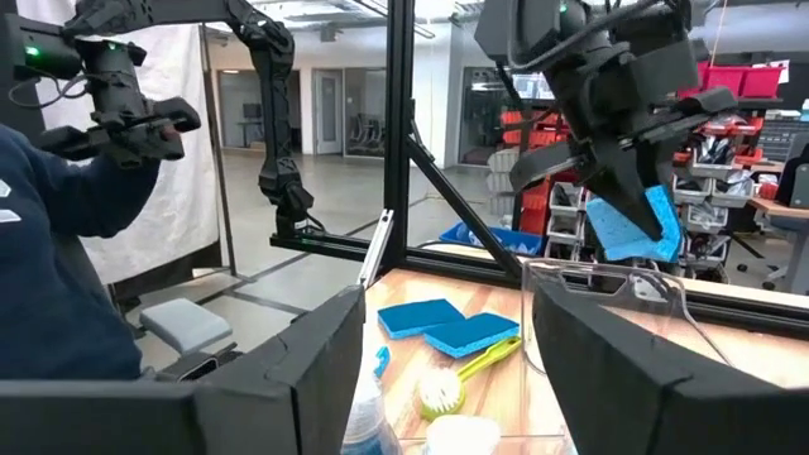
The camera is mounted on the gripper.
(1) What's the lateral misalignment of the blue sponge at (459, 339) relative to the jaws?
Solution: right: 53 mm
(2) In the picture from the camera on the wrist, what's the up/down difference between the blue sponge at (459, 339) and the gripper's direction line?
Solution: down: 241 mm
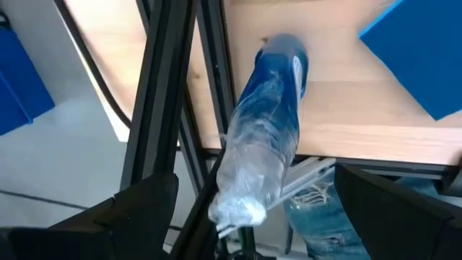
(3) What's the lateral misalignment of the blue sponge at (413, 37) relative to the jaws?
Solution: right: 130 mm
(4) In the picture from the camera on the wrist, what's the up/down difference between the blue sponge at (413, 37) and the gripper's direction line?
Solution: up: 64 mm
